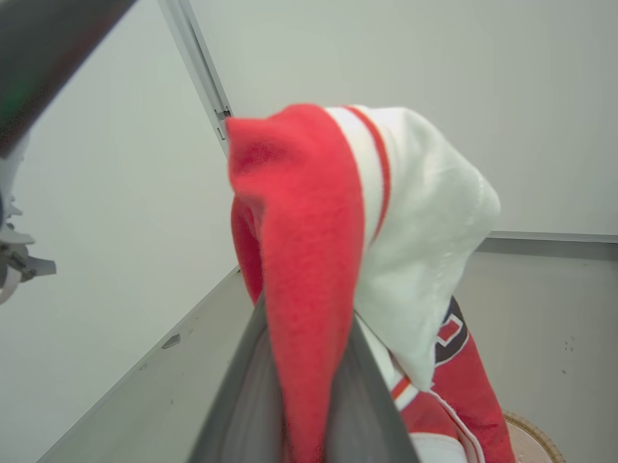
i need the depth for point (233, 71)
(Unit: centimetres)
86 centimetres.
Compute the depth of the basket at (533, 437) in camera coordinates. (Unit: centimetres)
35 centimetres.
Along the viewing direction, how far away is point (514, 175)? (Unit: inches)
27 inches.
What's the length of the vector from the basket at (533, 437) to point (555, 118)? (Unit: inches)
21 inches.
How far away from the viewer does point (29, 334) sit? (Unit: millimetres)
564 millimetres.
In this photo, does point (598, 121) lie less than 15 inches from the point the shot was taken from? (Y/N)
N.
